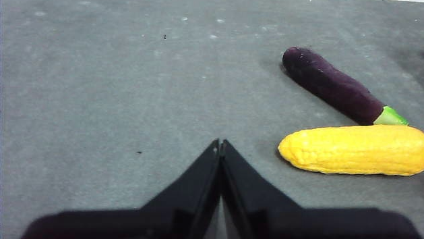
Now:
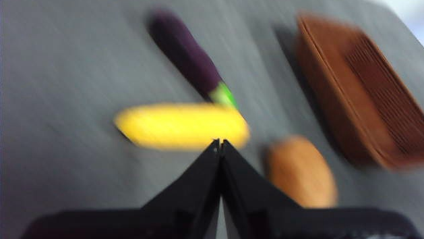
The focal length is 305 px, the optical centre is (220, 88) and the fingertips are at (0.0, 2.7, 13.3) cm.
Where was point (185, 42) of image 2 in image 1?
[325, 69]
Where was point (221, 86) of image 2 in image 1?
[385, 108]
